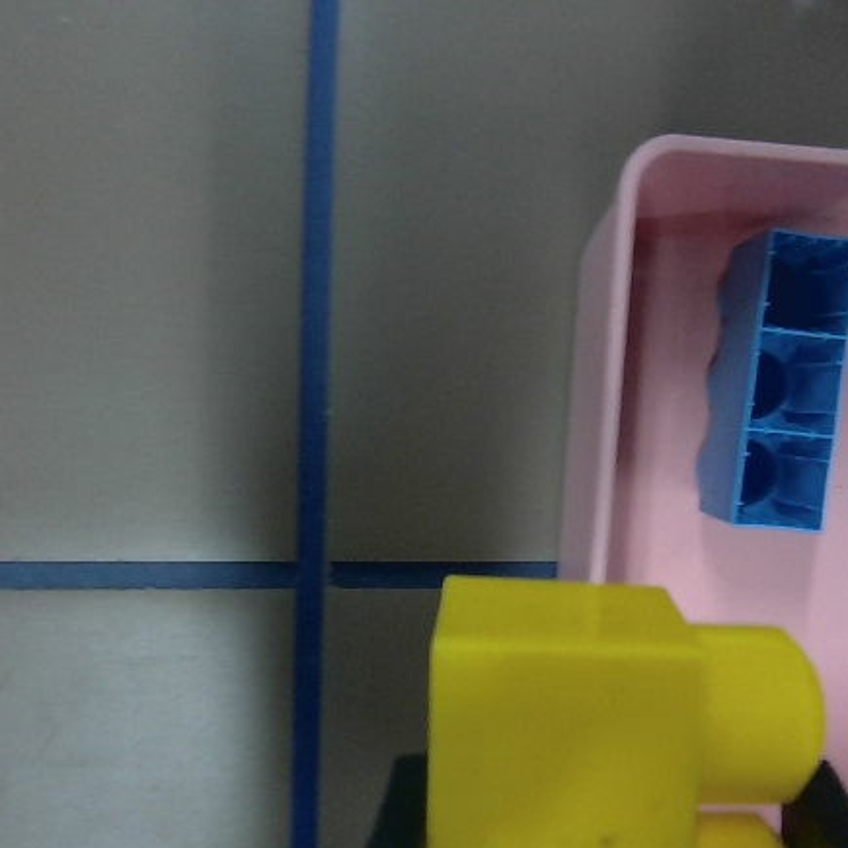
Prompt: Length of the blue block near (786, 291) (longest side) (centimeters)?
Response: Roughly 9.5 cm

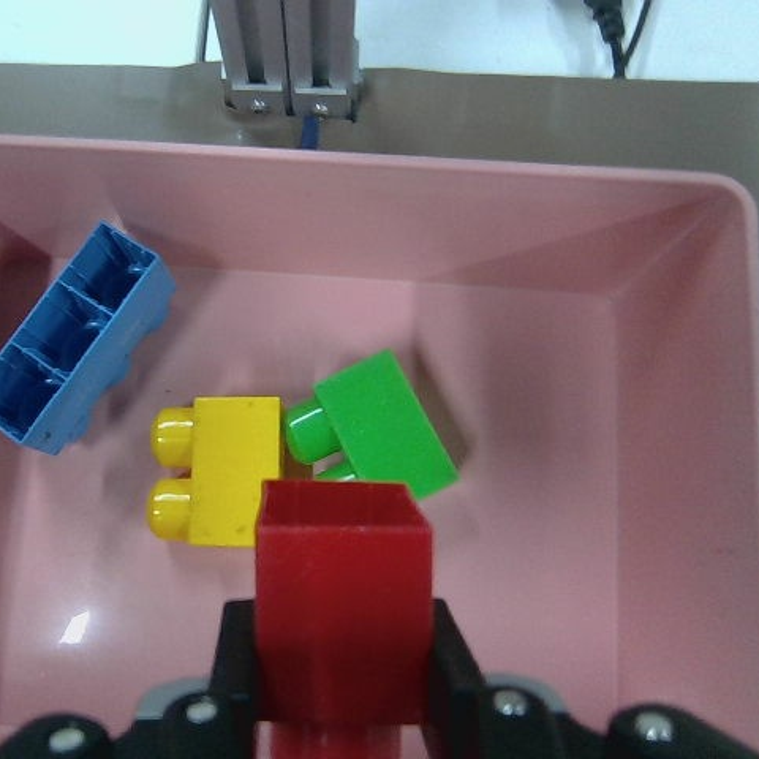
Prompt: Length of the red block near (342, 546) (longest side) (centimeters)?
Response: Roughly 4.5 cm

